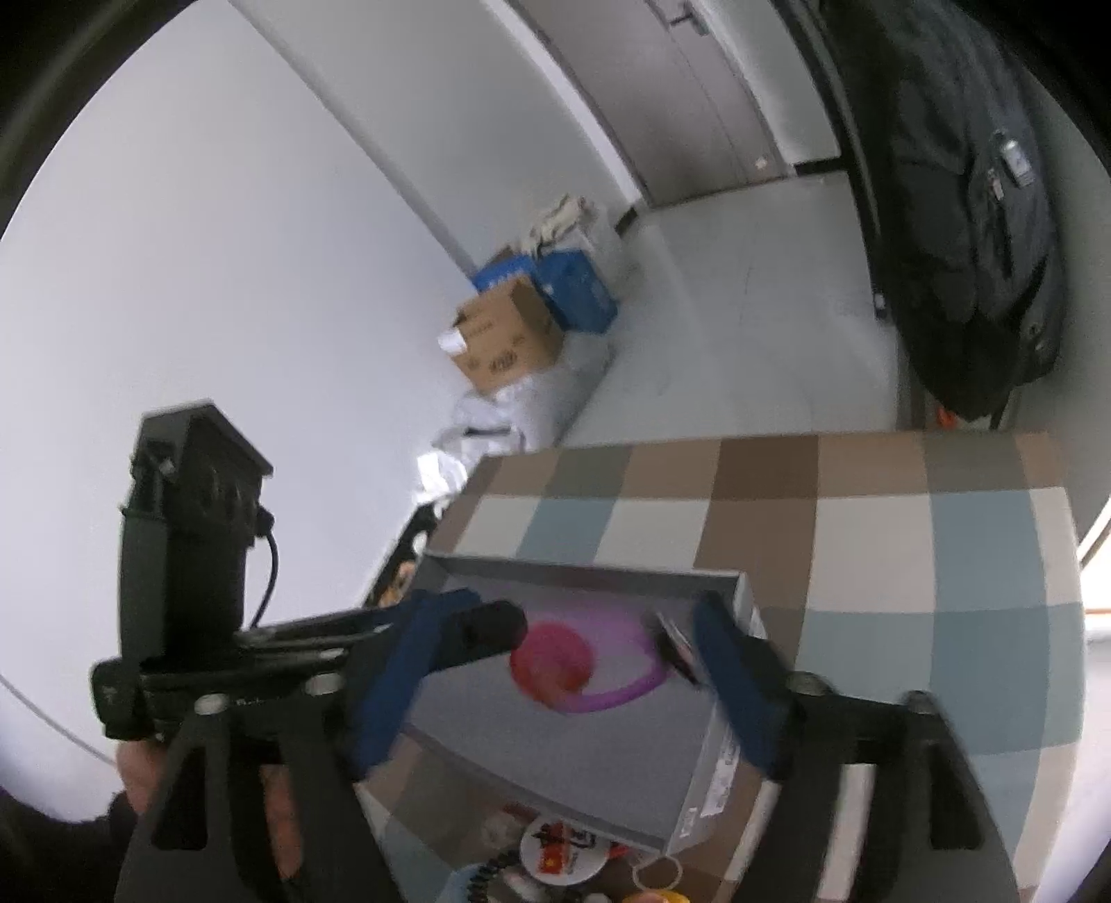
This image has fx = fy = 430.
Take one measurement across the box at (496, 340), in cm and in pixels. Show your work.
True size ≈ 29.2 cm
Edges: (456, 364), (549, 310)
Size in the image = √((549 − 456)² + (364 − 310)²) = 108 px
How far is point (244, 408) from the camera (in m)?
0.760
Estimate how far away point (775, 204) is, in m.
1.397
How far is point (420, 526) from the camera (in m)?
1.070
